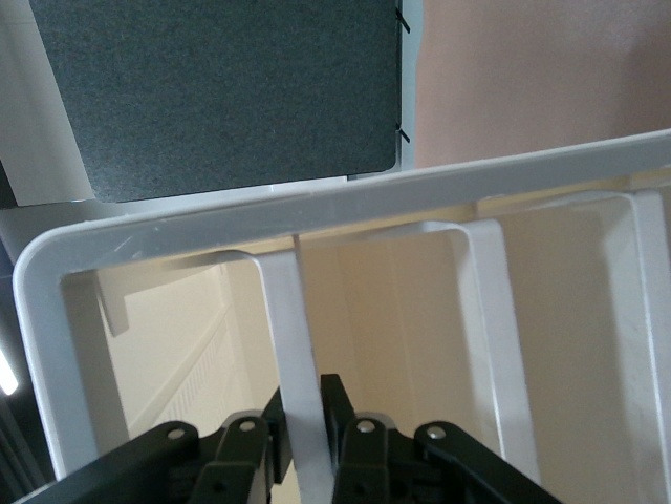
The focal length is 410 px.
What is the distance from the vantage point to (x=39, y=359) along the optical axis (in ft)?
0.352

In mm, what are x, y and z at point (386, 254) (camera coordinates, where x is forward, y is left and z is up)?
(234, -27, 1)

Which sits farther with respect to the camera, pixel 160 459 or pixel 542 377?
pixel 542 377

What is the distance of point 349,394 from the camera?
5.60 inches

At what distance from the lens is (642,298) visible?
0.153m

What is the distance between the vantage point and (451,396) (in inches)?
7.24

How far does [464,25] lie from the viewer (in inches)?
16.48

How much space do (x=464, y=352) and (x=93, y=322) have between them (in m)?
0.129

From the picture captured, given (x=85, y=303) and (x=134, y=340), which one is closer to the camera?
(x=85, y=303)

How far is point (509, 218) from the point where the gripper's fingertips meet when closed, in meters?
0.112

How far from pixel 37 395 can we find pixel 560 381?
0.214m

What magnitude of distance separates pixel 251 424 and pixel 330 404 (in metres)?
0.028

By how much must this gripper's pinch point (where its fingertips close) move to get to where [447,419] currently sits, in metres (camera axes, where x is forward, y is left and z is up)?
(0.031, -0.063, -0.016)

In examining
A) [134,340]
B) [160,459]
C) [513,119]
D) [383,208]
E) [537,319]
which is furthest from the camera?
[513,119]

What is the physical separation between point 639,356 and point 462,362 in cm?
7.0

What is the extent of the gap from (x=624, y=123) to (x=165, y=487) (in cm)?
30.7

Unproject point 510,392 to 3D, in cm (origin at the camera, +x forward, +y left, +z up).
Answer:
(13.5, -5.7, -4.5)

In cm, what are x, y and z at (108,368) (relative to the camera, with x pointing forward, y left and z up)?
(12.6, 7.2, -3.5)

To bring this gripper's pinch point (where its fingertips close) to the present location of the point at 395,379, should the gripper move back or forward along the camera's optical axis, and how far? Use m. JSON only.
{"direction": "forward", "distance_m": 0.091}

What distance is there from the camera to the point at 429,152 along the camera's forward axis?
550 millimetres

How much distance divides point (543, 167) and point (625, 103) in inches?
7.08

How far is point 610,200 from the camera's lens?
0.152 meters

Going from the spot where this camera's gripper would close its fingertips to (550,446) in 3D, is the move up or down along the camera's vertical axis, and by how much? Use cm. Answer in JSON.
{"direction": "down", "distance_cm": 3.6}

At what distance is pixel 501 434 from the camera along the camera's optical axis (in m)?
0.136

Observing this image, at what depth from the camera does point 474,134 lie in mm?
432

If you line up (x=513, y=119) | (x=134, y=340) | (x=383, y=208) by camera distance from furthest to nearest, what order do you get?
(x=513, y=119) > (x=134, y=340) > (x=383, y=208)
